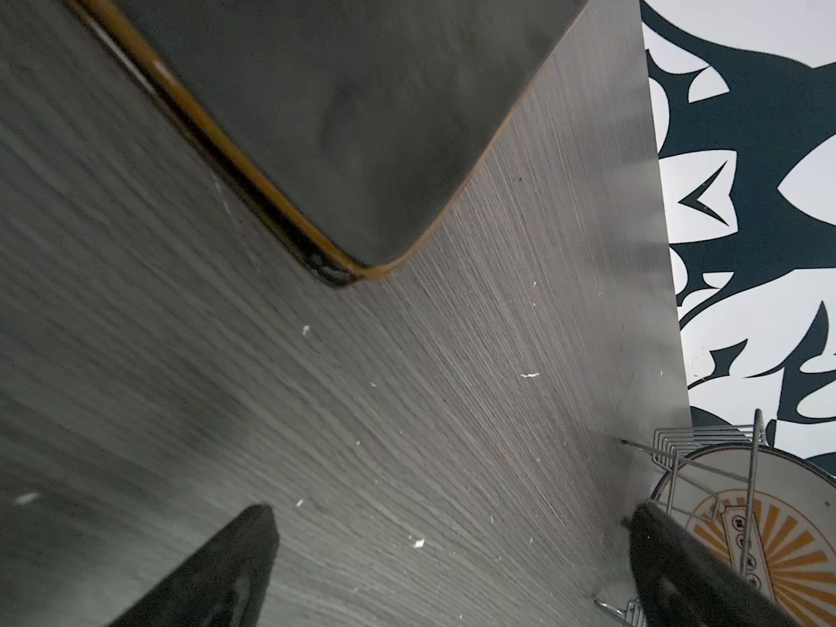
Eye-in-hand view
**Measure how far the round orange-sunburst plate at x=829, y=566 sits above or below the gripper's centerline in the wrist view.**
down by 19.9cm

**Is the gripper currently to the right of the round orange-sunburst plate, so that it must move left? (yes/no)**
no

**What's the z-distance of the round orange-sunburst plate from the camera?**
28.2cm

